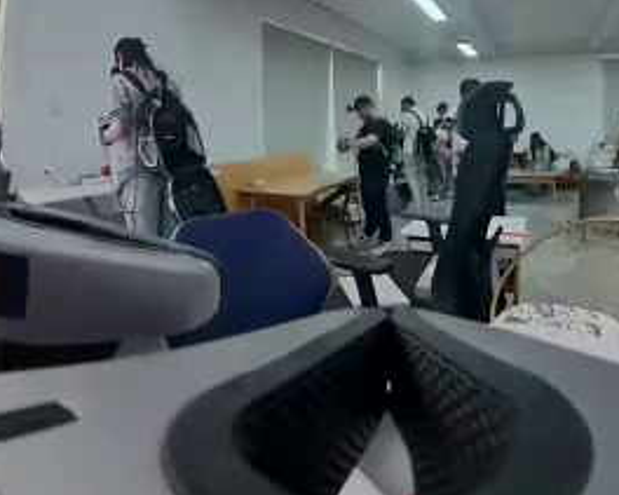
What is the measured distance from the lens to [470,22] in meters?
3.70

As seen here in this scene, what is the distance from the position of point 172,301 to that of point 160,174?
178.4 centimetres

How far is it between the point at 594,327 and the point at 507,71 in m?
5.12

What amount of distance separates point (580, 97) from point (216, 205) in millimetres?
5203

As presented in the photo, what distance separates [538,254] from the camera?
9.445 feet

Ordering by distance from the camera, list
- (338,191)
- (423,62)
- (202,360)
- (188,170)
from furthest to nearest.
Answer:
(423,62)
(338,191)
(188,170)
(202,360)

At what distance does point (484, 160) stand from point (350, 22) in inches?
179.09

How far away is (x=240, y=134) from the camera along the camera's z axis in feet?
11.07

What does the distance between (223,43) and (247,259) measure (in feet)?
9.19

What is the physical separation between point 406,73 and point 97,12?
4.62 m

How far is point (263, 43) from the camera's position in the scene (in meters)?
3.28

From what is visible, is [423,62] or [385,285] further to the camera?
[423,62]

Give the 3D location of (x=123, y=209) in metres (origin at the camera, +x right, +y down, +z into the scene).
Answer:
(-0.965, -0.152, 1.818)

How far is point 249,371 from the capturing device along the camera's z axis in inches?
3.05

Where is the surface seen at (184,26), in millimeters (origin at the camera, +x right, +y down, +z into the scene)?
(-1135, -1729, 2564)

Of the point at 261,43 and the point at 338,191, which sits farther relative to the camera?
the point at 338,191

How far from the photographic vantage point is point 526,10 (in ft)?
10.21

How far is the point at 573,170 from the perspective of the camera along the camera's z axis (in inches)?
173.22

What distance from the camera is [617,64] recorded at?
334.5 cm

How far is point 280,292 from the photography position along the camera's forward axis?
3.096ft

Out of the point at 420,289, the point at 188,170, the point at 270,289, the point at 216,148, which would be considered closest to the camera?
the point at 270,289

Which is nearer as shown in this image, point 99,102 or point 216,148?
point 99,102

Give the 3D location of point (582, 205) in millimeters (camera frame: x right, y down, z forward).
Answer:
(2865, -288, 3052)
